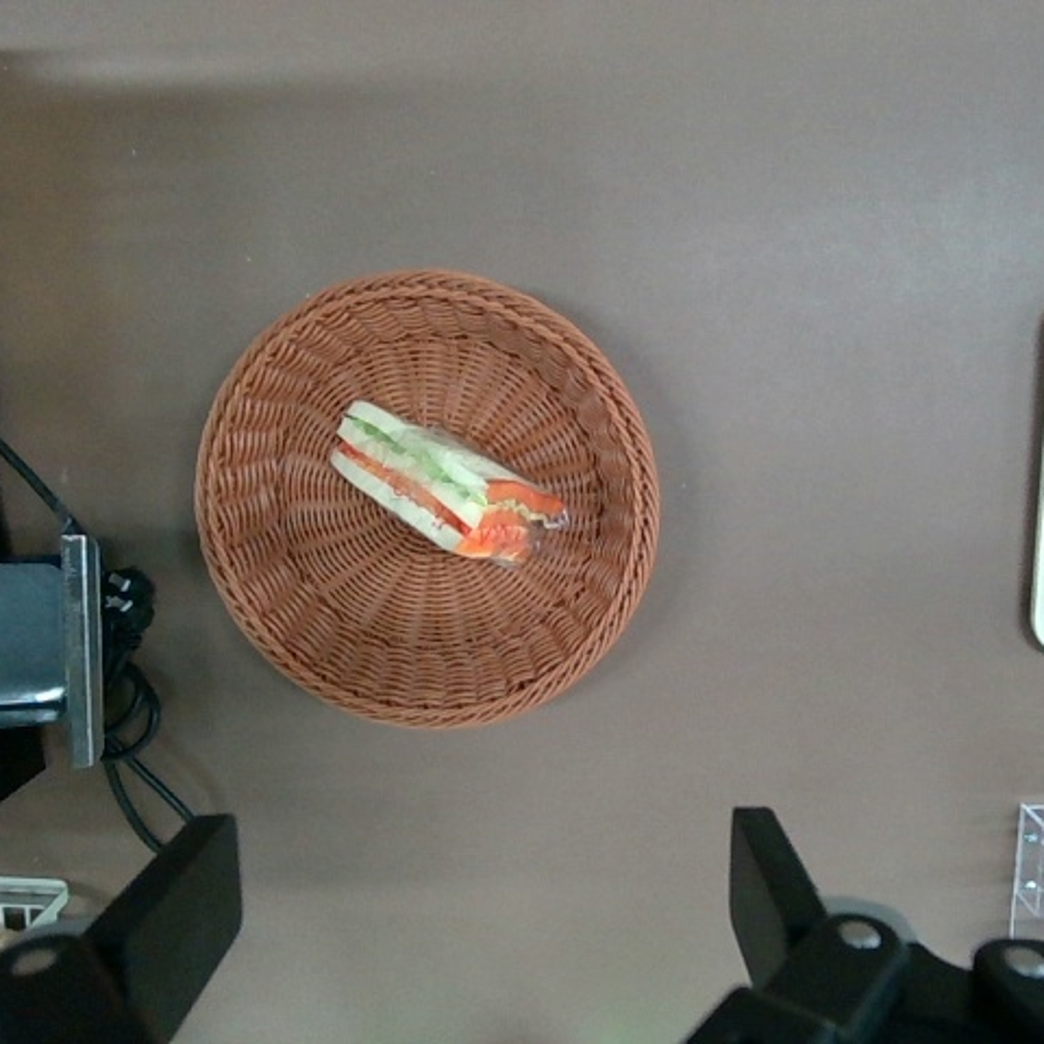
Q1. Holding the camera still, in which sideways direction must the round reddish-brown basket at (296, 610) be moved to be centred in the image?
A1. Right.

Q2. Is the round reddish-brown basket at (296, 610) more than 600 mm in width? Yes or no?
A2. No.

Q3. Toward the round reddish-brown basket at (296, 610), how far does the sandwich at (442, 481) need to go in each camera direction: left/right, up/down, forward/back? (Unit: mm)
A3. 118 mm left, 80 mm down, 102 mm forward.

